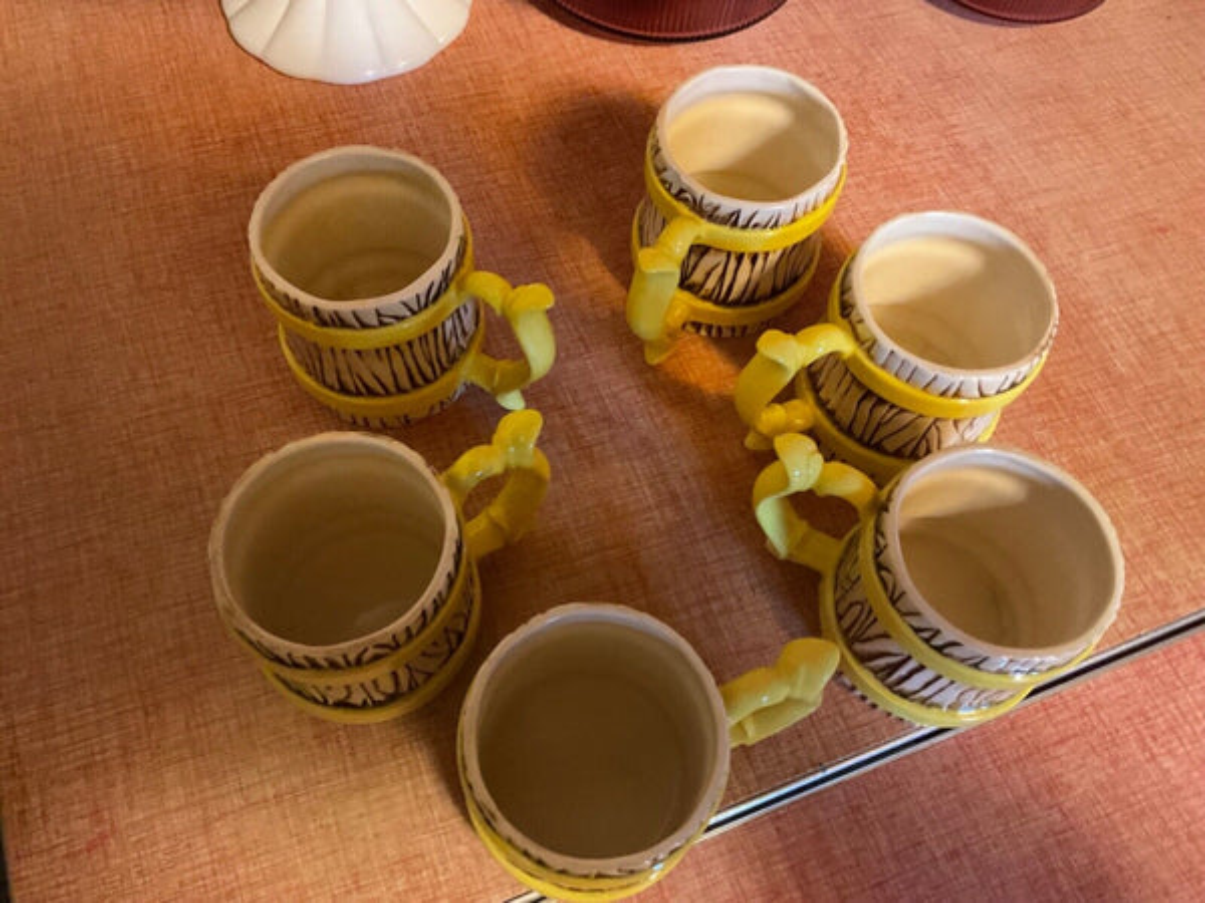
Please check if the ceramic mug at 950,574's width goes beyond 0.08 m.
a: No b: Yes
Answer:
b: Yes
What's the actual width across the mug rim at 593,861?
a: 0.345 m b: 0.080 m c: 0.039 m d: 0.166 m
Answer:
b: 0.080 m
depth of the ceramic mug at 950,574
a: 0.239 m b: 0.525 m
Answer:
b: 0.525 m
